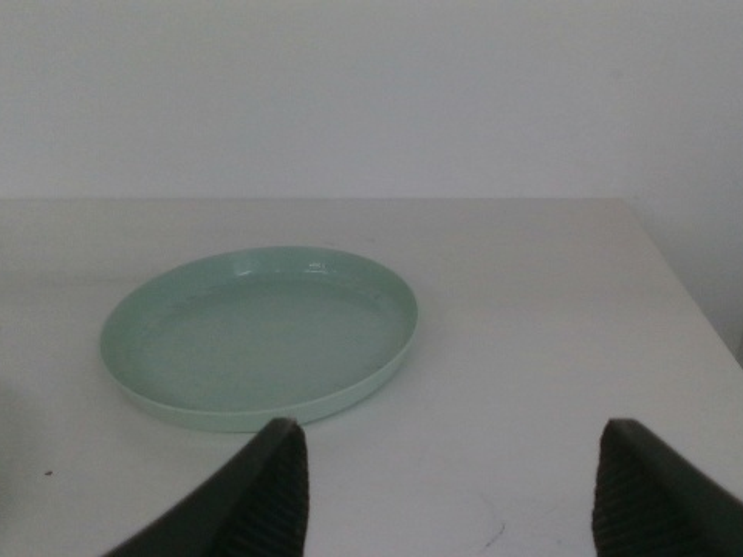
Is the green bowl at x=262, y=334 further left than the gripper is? Yes
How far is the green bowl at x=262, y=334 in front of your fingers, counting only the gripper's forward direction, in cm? 30.6 cm forward.
